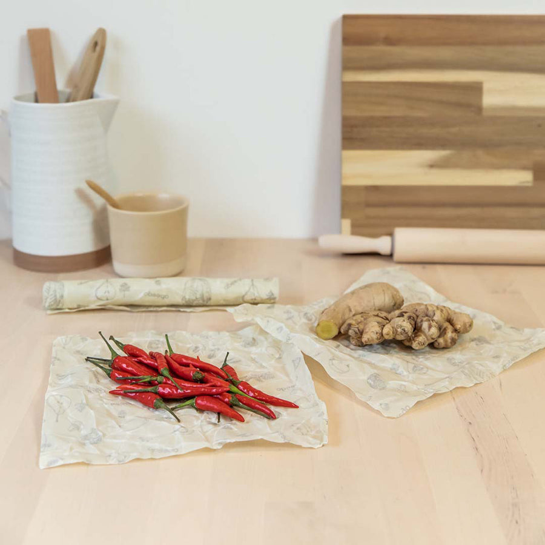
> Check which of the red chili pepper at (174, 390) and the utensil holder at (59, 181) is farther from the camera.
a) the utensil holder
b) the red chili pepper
a) the utensil holder
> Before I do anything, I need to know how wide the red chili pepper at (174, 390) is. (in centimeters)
1.2 centimeters
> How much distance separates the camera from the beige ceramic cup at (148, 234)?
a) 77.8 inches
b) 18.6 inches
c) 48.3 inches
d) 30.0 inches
c) 48.3 inches
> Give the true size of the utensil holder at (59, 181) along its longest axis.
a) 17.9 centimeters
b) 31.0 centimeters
a) 17.9 centimeters
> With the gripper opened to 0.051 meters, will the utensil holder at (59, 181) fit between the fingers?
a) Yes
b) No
b) No
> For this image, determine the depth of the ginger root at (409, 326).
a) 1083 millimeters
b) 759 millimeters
a) 1083 millimeters
